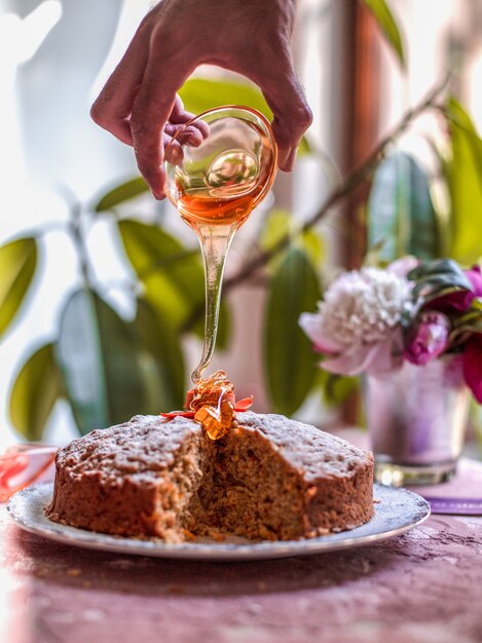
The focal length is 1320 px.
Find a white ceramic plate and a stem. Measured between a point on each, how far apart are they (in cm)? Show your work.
White ceramic plate: pixel (377, 529), depth ≈ 76.6 cm
Stem: pixel (339, 189), depth ≈ 138.0 cm
Gap across the image ≈ 26.0 cm
Depth gap = 138.0 − 76.6 = 61.4 cm
Distance = √(gap across the image² + depth gap²) = √(26.0² + 61.4²) = 66.7 cm
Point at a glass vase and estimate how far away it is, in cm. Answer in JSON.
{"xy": [417, 421], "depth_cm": 100.7}
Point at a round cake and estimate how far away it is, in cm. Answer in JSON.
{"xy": [213, 480], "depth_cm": 82.4}
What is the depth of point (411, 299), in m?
1.01
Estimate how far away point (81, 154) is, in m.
1.64
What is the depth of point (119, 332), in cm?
123.8
